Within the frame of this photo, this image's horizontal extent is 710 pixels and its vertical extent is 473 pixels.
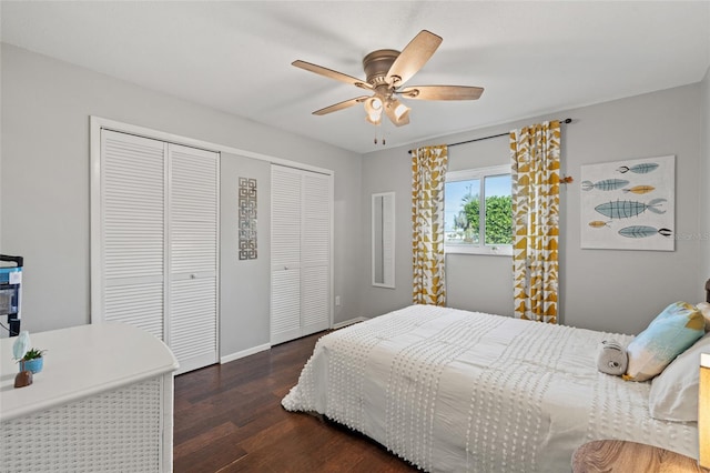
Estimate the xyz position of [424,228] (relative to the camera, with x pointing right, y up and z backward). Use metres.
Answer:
(0.88, 0.11, -4.09)

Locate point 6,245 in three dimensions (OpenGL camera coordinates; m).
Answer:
(-2.33, -0.06, -2.14)

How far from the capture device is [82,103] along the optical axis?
2.46m

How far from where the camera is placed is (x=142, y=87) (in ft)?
9.02

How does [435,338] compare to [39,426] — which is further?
[435,338]

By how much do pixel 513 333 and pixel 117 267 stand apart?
3.21m

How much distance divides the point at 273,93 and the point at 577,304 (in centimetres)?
349

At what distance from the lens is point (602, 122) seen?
9.83 ft

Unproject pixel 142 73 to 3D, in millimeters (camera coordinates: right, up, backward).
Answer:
(-1670, 1278, -2527)

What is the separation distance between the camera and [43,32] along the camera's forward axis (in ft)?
6.65

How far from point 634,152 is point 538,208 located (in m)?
0.87

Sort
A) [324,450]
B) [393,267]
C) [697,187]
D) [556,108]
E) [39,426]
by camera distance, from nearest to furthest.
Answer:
[39,426]
[324,450]
[697,187]
[556,108]
[393,267]

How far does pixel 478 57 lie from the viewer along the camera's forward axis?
2252 millimetres

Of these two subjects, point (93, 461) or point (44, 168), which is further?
point (44, 168)

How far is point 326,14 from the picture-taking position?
1.82 meters

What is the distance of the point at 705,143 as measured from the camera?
2.49 meters

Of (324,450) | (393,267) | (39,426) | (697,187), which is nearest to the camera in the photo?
(39,426)

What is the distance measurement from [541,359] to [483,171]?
2.35 m

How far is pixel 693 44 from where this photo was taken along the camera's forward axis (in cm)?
211

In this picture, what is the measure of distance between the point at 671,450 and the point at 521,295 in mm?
2187

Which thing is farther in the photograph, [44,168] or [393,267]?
[393,267]

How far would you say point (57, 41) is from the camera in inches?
83.5

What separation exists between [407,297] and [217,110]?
3176 millimetres
